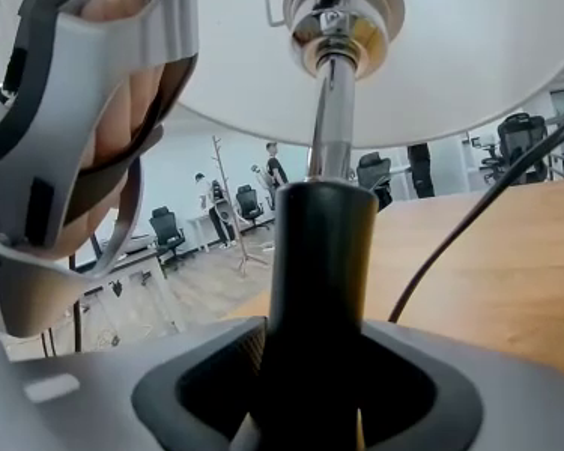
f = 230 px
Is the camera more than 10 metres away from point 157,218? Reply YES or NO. NO.
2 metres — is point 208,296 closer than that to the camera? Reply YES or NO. NO.
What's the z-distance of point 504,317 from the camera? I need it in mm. Close to 164 millimetres.
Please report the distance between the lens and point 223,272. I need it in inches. Maybe 121.8 inches.
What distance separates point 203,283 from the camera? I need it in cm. The camera is 287.5 centimetres from point 203,283.
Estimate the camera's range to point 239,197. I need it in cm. 512.3 centimetres from the camera.
